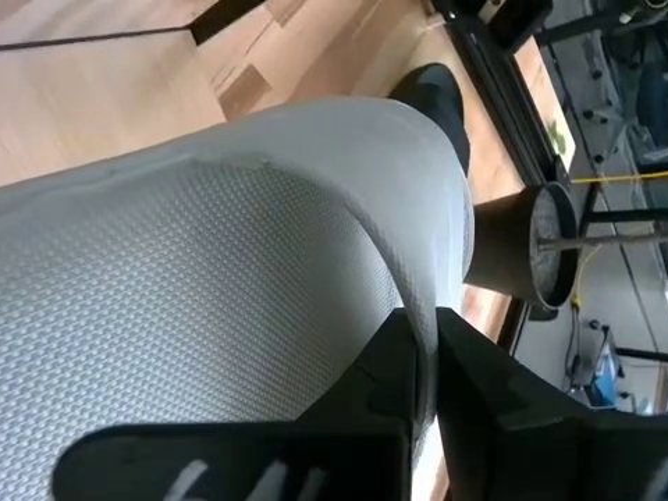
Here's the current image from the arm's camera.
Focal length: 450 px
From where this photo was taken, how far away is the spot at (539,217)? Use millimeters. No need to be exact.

409

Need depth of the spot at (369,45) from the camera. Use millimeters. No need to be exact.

382

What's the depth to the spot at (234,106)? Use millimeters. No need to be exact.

293

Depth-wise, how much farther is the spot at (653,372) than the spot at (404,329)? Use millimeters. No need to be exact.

3624

